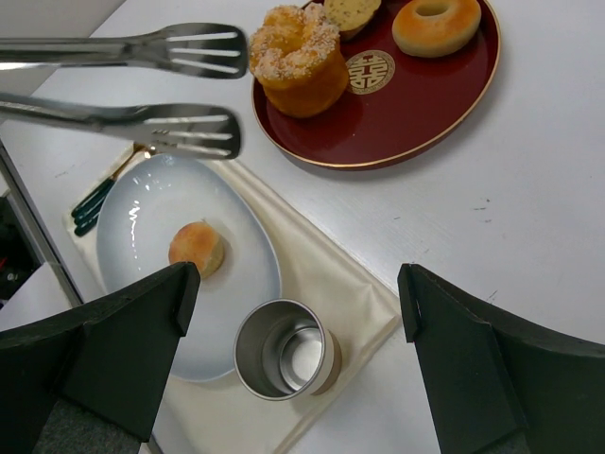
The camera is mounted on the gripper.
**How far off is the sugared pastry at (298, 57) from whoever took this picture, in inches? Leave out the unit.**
15.9

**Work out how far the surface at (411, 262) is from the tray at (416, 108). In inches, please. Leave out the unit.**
7.0

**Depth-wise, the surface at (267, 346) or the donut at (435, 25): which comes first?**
surface at (267, 346)

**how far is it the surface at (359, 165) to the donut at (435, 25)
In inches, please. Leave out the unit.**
7.2

